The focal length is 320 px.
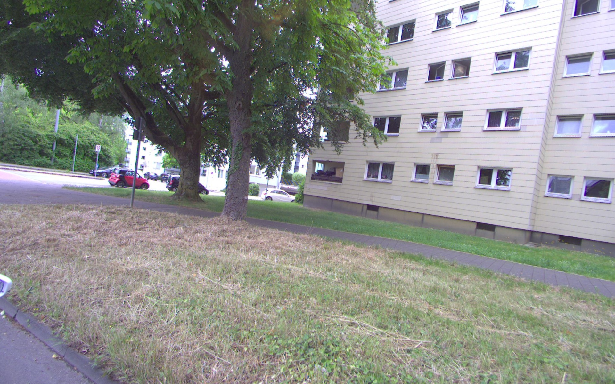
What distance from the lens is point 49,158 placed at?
120 feet

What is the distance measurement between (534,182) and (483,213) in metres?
2.36

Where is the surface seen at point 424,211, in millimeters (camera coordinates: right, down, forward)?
(6121, 529, 16709)

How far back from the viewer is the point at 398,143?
59.1 feet

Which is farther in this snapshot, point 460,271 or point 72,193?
point 72,193

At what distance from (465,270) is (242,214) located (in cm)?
519

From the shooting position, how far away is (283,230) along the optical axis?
8.92m

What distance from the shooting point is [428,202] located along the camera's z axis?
16.6 meters

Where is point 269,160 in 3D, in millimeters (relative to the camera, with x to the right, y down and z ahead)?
(-2283, -2196, 18165)

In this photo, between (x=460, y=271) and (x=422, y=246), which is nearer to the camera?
(x=460, y=271)

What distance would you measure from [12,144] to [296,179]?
34606mm

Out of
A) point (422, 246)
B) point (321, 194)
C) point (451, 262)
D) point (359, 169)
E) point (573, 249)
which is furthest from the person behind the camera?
point (321, 194)

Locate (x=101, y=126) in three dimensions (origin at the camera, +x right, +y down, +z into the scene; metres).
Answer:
(-30.00, -10.26, 45.64)

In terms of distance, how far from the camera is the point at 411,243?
33.1 ft

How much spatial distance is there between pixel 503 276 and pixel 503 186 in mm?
9909

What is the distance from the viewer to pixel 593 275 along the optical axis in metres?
8.00

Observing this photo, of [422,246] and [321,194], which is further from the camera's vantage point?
[321,194]

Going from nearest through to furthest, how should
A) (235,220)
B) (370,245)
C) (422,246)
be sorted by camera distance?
(235,220) → (370,245) → (422,246)

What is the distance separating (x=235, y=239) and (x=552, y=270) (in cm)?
794

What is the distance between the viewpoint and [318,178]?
870 inches

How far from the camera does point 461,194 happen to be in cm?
1556

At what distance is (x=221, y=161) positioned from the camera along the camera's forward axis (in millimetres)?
21671

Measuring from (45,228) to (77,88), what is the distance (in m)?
12.7
